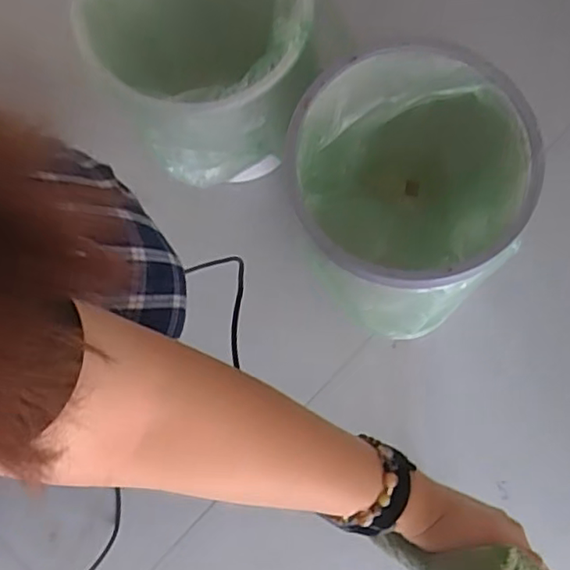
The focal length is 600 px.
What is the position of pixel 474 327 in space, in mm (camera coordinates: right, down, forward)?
(222, 50, 694)

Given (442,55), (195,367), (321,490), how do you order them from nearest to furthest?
(195,367) → (321,490) → (442,55)

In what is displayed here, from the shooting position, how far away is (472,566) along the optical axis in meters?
0.404

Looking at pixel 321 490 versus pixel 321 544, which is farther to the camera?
pixel 321 544

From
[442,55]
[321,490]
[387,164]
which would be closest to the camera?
[321,490]

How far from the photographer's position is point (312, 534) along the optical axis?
0.671 metres

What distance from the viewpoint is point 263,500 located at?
1.235 feet

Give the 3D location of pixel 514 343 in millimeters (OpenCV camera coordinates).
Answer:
(267, 67, 684)

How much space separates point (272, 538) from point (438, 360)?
0.281 meters

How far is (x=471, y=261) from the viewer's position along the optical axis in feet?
1.515

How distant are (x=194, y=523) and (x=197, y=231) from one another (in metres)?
0.332

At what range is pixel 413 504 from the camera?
0.438 meters

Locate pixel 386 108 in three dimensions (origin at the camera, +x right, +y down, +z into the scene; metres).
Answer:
(0.083, -0.145, 0.498)

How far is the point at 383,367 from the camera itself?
2.344 feet

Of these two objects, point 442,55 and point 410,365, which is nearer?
point 442,55

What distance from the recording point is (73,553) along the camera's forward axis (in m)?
0.698

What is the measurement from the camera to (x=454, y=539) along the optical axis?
1.403 ft

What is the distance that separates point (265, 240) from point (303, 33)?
246 mm

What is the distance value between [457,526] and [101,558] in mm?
430

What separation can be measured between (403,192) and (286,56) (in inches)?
9.82

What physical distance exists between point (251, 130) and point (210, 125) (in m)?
0.036

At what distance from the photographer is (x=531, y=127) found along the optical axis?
0.491m

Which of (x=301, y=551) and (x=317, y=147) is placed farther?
(x=301, y=551)
